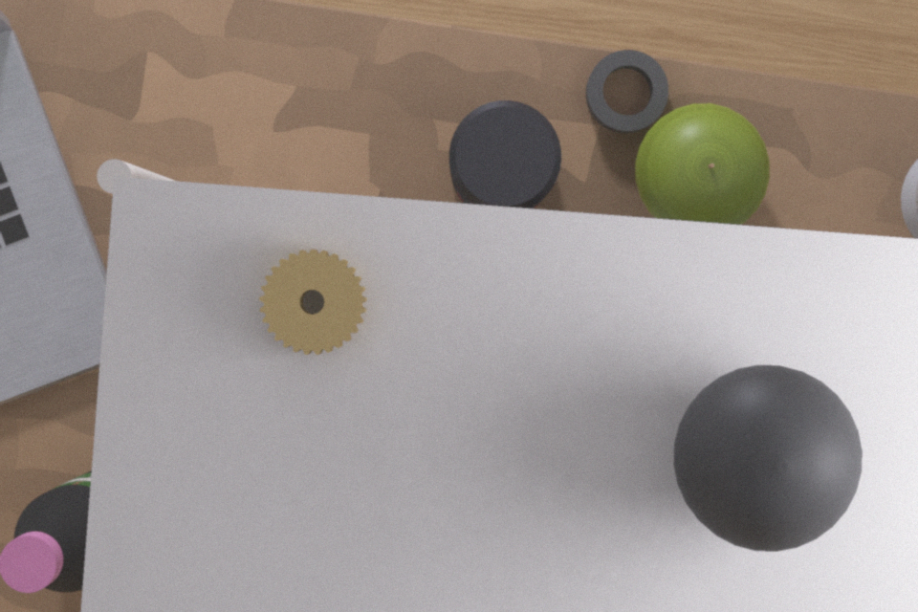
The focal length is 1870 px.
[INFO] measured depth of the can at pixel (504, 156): 109.1 cm
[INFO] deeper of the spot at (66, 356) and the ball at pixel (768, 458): The spot at (66, 356)
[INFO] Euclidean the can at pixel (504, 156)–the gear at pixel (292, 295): 41.9 cm
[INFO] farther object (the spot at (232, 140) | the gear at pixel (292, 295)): The spot at (232, 140)
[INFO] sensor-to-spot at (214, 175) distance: 121.4 cm
